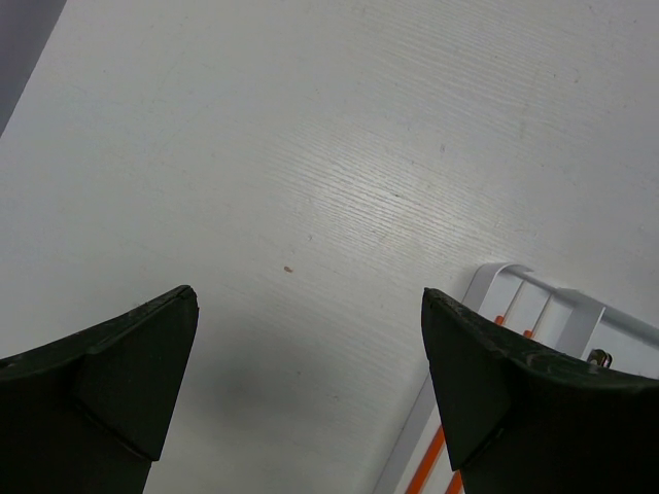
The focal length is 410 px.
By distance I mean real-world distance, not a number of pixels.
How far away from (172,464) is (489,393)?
29.8cm

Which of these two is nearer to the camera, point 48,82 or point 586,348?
point 586,348

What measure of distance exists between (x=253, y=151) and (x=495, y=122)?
190mm

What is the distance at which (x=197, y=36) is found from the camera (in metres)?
0.32

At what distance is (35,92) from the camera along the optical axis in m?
0.32

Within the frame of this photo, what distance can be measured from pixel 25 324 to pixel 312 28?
0.32 metres

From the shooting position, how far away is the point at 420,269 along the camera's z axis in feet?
1.02

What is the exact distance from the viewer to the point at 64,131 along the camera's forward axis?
1.037ft

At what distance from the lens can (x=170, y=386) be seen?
0.407 feet

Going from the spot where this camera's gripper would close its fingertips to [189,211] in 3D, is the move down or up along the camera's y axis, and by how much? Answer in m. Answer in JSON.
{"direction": "up", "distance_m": 0.047}

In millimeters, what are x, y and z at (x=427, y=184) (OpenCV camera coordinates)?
(82, -51, 313)

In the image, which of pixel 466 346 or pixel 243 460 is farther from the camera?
pixel 243 460

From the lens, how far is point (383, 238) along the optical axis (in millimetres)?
312

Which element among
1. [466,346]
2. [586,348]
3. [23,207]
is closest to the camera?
[466,346]

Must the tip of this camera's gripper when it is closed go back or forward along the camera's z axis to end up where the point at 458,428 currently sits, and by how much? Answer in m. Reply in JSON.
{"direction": "back", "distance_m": 0.042}

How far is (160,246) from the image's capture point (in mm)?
312

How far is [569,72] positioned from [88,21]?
0.39 meters

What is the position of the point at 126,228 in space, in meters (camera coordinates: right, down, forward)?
(-0.152, -0.017, 0.313)

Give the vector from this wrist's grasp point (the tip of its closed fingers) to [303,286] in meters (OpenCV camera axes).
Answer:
(-0.009, 0.011, 0.161)

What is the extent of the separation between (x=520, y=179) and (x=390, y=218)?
10.6 centimetres

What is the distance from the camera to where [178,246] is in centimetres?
31.2

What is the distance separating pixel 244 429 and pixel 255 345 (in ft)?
0.21

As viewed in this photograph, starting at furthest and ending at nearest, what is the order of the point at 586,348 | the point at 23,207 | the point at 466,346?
the point at 23,207 > the point at 586,348 > the point at 466,346

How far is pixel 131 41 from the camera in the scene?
1.044 feet

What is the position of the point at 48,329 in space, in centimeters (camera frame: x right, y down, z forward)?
(-21.2, 6.1, 31.1)

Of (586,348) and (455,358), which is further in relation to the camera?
(586,348)

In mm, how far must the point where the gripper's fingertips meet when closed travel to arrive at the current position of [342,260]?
164
